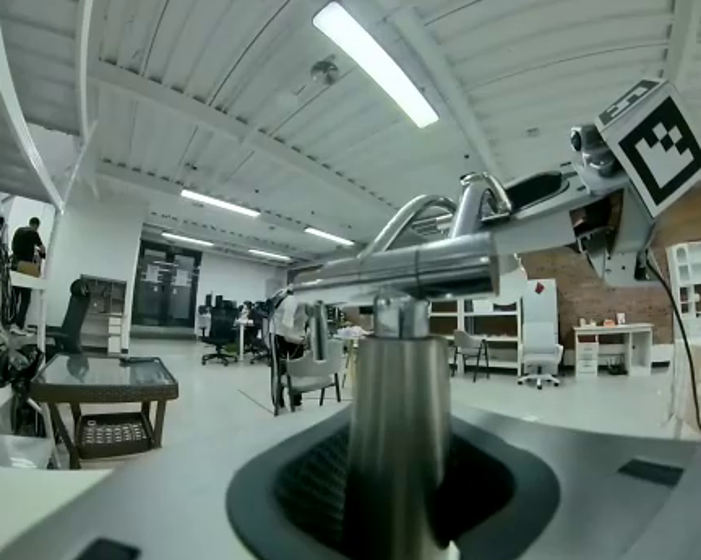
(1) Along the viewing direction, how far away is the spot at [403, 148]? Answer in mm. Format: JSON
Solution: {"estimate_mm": 2573}
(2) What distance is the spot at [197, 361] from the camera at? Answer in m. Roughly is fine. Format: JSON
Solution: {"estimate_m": 3.97}
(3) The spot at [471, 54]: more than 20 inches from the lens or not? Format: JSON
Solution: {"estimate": true}
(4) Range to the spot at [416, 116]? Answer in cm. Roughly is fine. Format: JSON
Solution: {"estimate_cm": 162}
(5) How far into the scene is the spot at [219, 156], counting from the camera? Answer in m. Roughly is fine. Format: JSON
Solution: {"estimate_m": 2.80}
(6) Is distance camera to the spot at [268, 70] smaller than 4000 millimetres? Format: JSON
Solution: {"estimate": true}
